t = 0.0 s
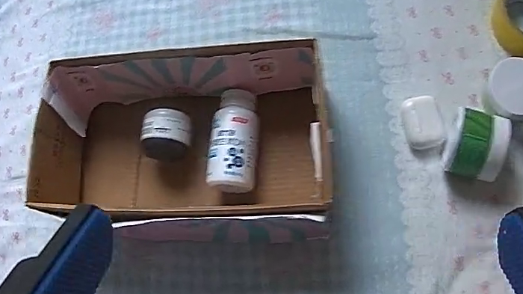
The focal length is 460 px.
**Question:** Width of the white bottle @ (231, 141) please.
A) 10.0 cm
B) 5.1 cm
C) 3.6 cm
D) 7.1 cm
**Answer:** B

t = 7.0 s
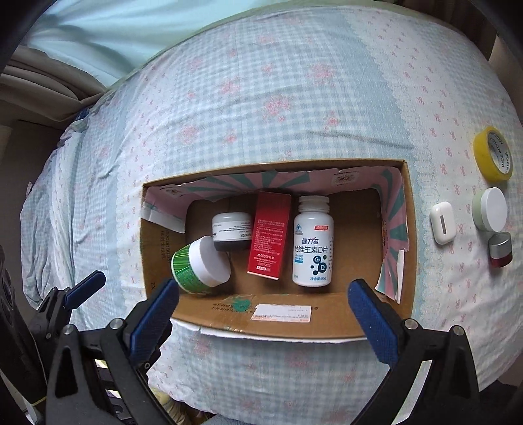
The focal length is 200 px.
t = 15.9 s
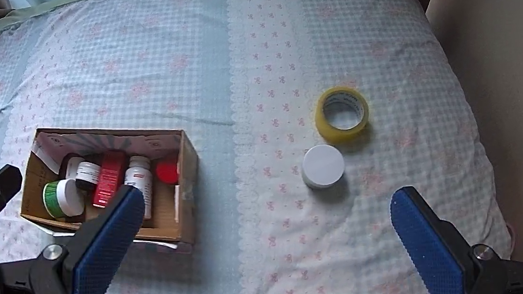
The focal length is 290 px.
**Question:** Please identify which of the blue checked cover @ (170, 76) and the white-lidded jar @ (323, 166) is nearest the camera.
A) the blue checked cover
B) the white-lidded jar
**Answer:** B

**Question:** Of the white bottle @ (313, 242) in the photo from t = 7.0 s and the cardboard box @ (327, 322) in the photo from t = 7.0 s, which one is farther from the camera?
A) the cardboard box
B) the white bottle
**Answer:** B

